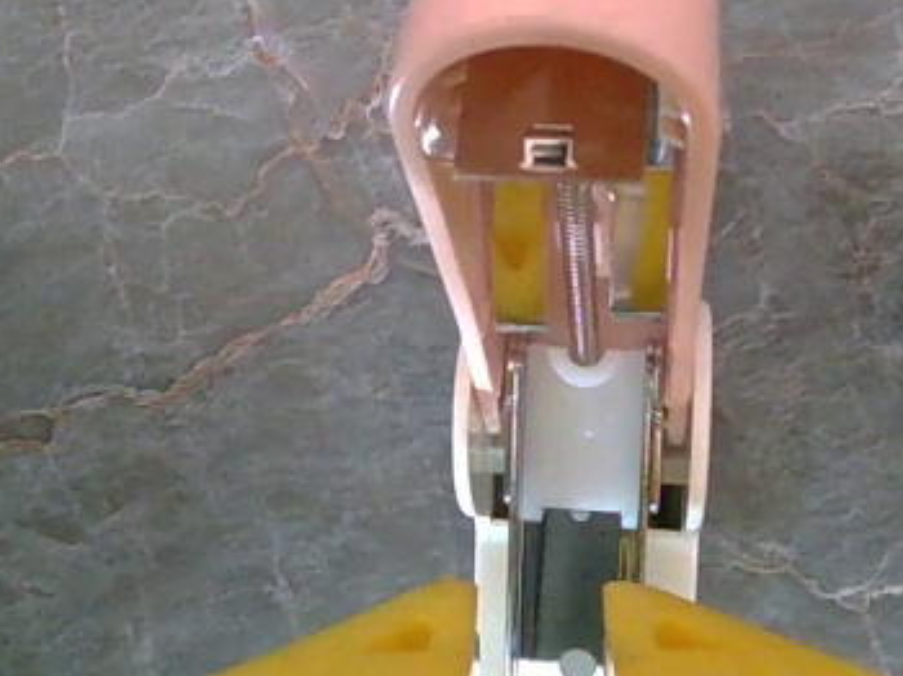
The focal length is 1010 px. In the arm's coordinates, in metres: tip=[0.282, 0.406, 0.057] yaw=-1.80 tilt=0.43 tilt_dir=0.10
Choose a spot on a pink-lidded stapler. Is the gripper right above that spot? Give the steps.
Pink-lidded stapler: at (555, 68)
Spot straight below the gripper: (574, 568)
Offset right in the picture ≈ 0.004 m
Offset up in the picture ≈ 0.048 m
Picture right, in the arm's axes = (cos(yaw), sin(yaw)) = (cos(-1.80), sin(-1.80)) = (-0.227, -0.974)
Picture up, in the arm's axes = (-sin(yaw), cos(yaw)) = (0.974, -0.227)
Move = offset right · picture right + offset up · picture up = 0.004 · (-0.227, -0.974) + 0.048 · (0.974, -0.227) = (0.046, -0.015) m
Goal = tip + move = (0.282, 0.406) + (0.046, -0.015) = (0.328, 0.391) m
Length of the move = √(0.046² + (-0.015)²) = 0.048 m
Lined up (within 0.02 m)? 0.048 ≥ 0.02, so no
